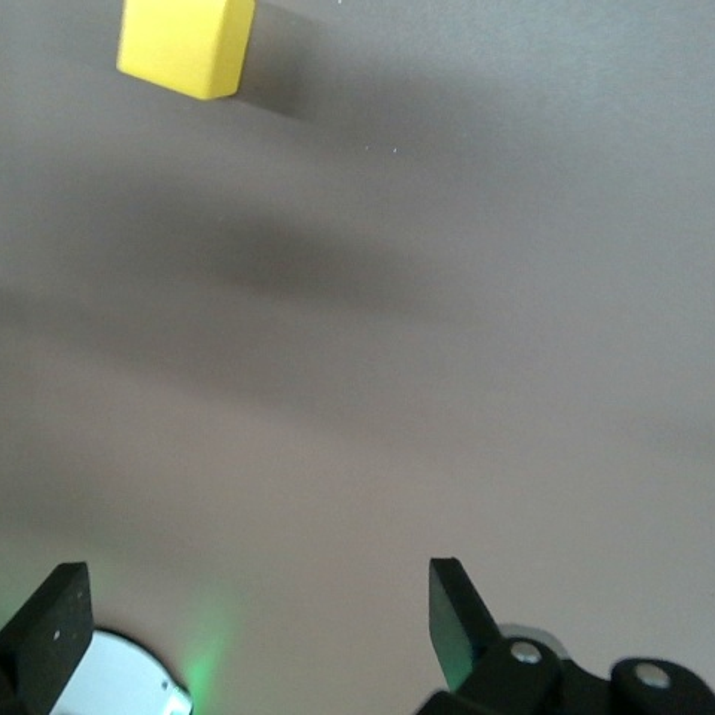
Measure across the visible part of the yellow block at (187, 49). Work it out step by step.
Physical size ≈ 6.6 cm
Opposite edges: (119, 49), (245, 49)
Apparent size = 245 - 119 = 126 px
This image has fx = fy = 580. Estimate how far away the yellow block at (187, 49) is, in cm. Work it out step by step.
Distance = focal length × physical size / apparent size = 580 × 6.6 / 126 = 30.4 cm
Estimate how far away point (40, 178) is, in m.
0.385
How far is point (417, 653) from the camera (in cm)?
51.3
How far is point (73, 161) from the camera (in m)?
0.374
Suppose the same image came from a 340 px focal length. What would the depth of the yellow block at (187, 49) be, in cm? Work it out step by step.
Distance = focal length × physical size / apparent size = 340 × 6.6 / 126 = 17.8 cm
